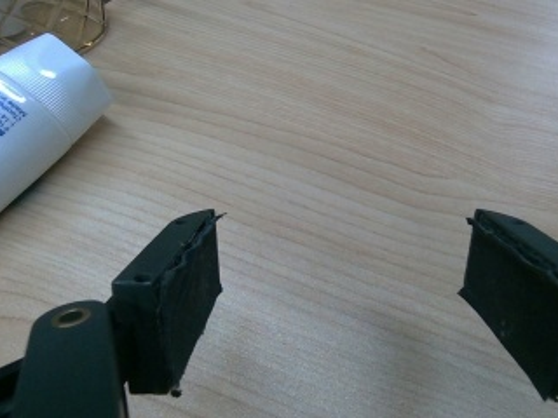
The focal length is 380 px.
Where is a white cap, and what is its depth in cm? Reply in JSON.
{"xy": [44, 67], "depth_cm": 14.0}
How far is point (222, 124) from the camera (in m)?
0.179
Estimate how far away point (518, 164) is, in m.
0.174
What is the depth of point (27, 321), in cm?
12.2
